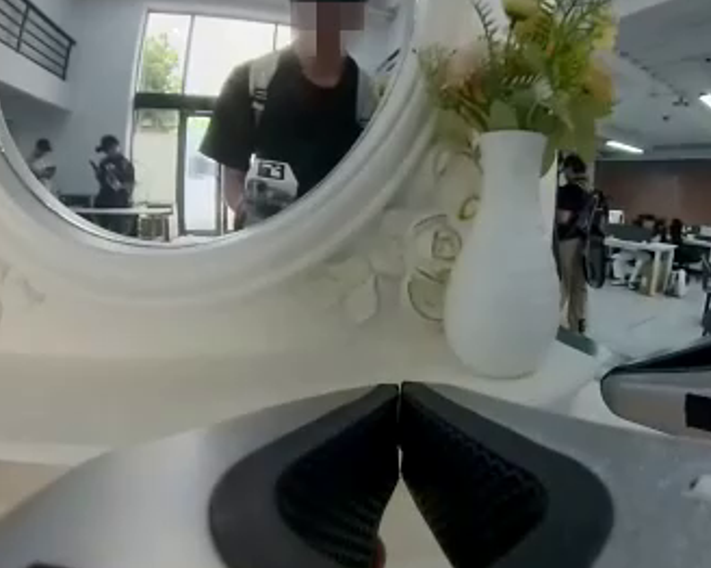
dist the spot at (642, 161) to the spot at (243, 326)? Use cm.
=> 561.1 cm
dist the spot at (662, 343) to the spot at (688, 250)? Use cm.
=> 245.4 cm
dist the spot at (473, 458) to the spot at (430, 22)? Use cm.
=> 32.7 cm
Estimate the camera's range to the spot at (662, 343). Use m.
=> 2.328 m
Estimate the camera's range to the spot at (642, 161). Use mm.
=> 3473 mm
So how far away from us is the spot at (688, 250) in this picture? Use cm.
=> 336.2 cm
